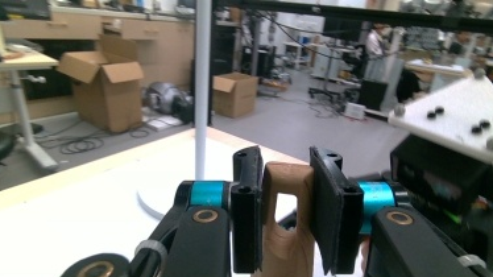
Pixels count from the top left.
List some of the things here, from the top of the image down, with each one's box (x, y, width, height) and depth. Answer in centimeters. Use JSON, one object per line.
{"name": "white pole with base", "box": [194, 0, 18, 181], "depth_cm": 40.2}
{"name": "cardboard box", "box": [58, 36, 86, 96], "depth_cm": 200.2}
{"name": "white desk", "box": [283, 41, 27, 29], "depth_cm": 461.6}
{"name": "white desk", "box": [308, 44, 48, 36], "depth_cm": 379.7}
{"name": "black office chair", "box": [395, 69, 27, 34], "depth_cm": 355.5}
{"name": "cardboard box", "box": [212, 73, 46, 44], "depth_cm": 265.8}

